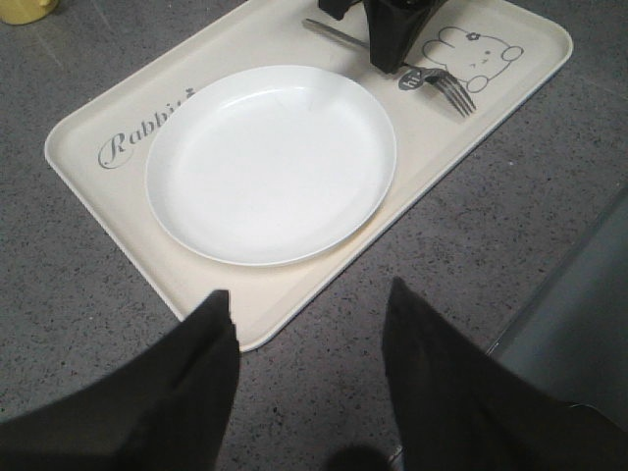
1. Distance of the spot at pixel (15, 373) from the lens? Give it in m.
I'd say 0.305 m.
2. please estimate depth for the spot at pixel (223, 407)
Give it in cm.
Roughly 10.2 cm from the viewpoint.
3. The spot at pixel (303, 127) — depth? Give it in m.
The spot at pixel (303, 127) sits about 0.386 m away.
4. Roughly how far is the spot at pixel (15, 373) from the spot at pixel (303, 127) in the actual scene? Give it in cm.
It comes to 26.0 cm.
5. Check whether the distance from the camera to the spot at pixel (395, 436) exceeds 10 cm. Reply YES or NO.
YES
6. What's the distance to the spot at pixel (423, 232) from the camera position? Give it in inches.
12.9 in or so.
